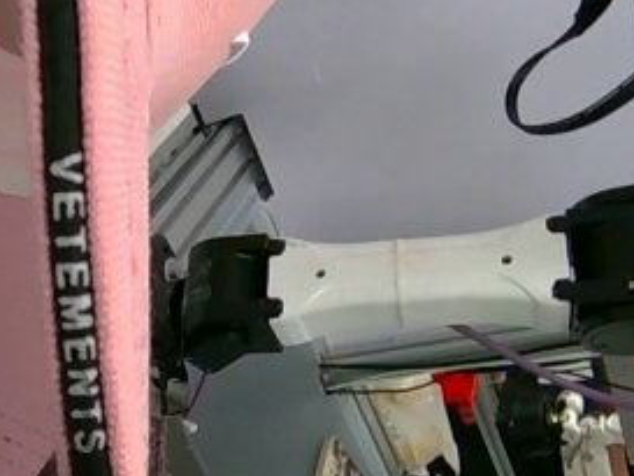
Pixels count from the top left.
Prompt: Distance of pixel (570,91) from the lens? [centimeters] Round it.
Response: 85

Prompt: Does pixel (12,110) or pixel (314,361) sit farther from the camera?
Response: pixel (314,361)

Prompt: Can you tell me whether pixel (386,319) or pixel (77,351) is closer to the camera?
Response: pixel (77,351)

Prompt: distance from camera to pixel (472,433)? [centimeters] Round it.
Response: 161

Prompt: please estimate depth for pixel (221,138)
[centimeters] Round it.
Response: 93

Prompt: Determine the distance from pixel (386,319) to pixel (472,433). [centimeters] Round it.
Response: 104

